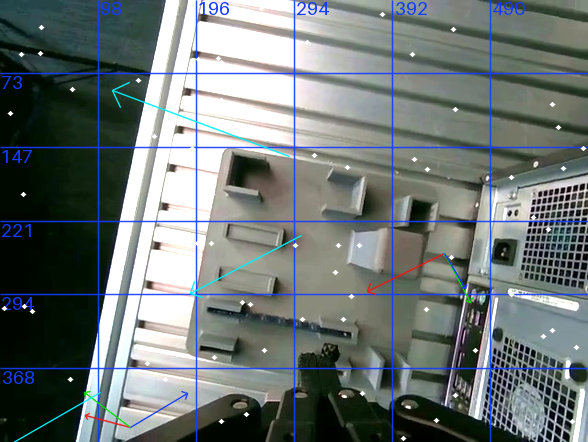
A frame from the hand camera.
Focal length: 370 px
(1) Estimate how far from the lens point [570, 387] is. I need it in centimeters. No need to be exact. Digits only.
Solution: 22
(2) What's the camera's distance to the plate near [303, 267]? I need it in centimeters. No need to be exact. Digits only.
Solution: 36
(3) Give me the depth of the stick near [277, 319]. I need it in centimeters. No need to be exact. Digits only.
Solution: 35
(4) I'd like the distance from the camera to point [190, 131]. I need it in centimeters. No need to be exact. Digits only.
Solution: 37
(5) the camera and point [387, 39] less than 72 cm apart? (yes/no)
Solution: yes
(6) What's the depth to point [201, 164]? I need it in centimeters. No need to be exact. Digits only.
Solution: 37
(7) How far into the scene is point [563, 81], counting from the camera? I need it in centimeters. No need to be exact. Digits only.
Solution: 38
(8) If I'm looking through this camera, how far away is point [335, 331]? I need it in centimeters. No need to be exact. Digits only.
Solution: 34
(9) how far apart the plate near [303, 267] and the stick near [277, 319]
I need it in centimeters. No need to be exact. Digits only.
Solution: 6
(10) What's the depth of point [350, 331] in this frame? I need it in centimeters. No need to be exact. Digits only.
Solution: 34
